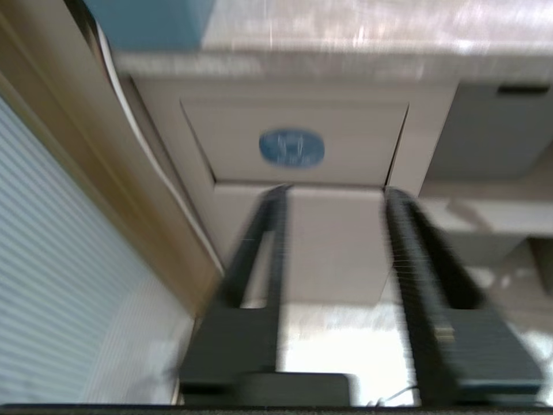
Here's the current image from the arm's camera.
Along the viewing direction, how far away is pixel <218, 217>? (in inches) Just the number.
30.2
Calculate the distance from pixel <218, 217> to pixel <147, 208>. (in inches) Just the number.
5.7
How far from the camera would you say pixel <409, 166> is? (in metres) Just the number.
0.575
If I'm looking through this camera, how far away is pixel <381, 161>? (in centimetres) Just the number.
58.8
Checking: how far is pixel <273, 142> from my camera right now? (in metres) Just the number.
0.577
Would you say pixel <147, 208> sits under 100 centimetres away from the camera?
Yes
